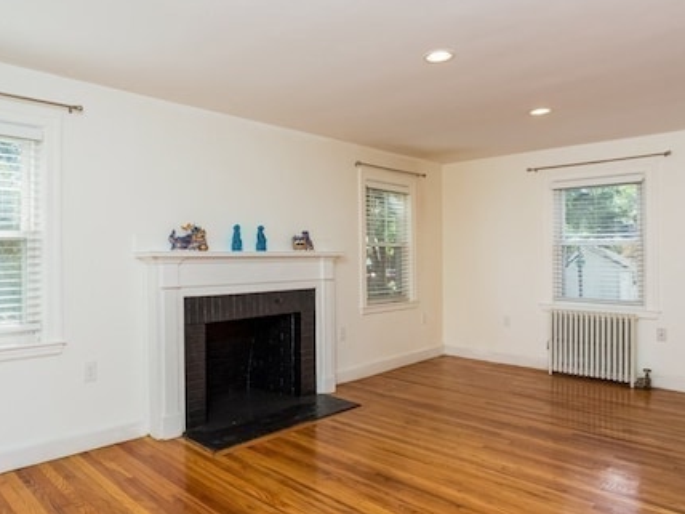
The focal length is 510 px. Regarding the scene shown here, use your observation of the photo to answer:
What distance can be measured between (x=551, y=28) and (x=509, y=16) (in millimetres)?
283

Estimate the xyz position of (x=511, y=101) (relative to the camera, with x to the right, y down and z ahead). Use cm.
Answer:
(120, -112, 388)

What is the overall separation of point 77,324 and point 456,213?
4.59m

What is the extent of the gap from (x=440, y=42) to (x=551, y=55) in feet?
2.27

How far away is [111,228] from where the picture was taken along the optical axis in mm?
3265

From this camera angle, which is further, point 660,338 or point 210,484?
point 660,338

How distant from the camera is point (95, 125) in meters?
3.17

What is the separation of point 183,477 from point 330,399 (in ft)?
5.77

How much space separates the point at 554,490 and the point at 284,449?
155 centimetres

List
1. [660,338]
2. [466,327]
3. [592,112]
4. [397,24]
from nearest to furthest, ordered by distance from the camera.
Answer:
[397,24]
[592,112]
[660,338]
[466,327]

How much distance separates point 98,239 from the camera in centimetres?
320

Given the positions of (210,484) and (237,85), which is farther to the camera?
(237,85)

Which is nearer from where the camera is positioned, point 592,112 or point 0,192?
point 0,192

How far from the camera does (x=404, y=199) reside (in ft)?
19.5

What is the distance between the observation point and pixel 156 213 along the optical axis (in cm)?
351

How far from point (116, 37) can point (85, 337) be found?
6.02 feet

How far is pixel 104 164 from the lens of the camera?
322cm

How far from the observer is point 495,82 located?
343 cm

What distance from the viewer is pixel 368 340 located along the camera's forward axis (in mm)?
5337

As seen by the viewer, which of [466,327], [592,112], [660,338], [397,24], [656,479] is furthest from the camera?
[466,327]

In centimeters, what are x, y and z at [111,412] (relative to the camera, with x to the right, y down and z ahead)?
(-155, 104, 326)

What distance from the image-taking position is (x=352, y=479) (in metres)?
2.89

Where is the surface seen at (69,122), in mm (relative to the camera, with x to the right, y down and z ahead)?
(-1731, -853, 3053)
